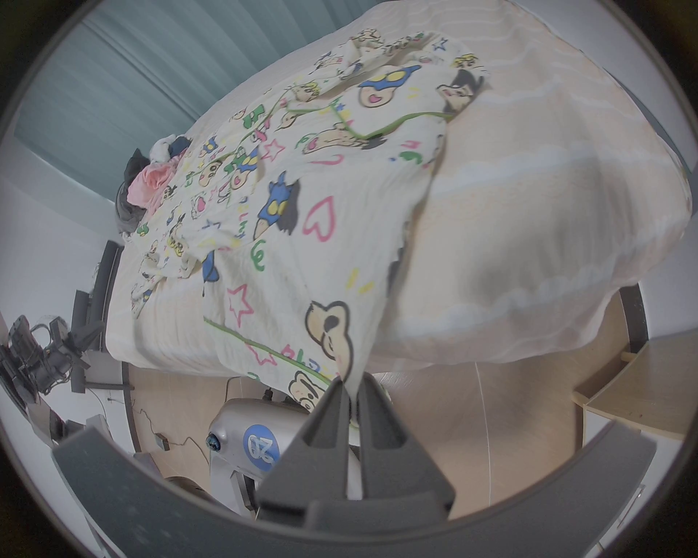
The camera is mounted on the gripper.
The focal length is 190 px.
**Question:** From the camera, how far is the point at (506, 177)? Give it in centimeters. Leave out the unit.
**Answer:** 7.9

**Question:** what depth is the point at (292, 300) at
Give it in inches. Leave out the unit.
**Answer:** 4.0

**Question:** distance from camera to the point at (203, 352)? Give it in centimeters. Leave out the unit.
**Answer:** 15.8

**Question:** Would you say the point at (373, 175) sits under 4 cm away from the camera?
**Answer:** Nope

